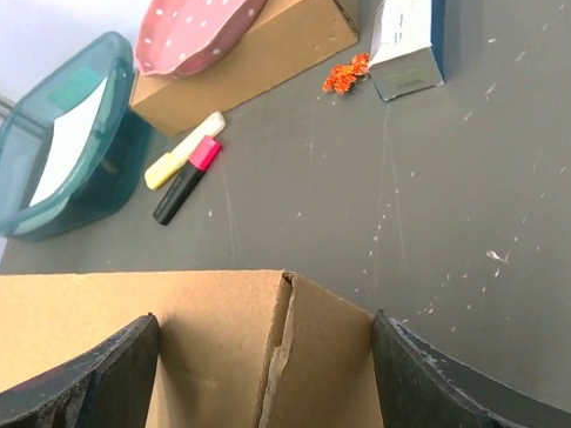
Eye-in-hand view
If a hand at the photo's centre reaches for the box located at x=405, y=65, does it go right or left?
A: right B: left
A
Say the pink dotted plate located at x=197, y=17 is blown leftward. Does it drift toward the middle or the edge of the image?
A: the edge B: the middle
A
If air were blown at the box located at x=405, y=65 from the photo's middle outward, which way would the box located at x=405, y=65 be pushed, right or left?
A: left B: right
B
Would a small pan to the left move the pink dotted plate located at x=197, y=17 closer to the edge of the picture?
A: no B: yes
A
